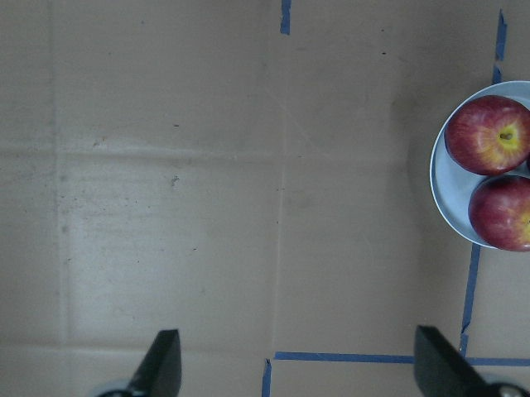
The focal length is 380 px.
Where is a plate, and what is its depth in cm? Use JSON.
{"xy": [453, 184], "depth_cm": 42.9}
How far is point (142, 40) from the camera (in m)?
0.408
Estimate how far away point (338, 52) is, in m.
0.414
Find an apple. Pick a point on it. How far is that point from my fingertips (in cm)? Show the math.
Where the fingertips would meet: at (295, 337), depth ≈ 16.0 cm
Apple: at (486, 136), depth ≈ 36.0 cm
Forward = object depth - fingertip depth = 36.0 - 16.0 = 20.0 cm
Right of the fingertips ≈ 19.5 cm
Down from the fingertips ≈ -11.8 cm
Distance = √(forward² + right² + down²) = √(20.0² + 19.5² + (-11.8)²) = 30.3 cm
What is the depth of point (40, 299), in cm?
44.8
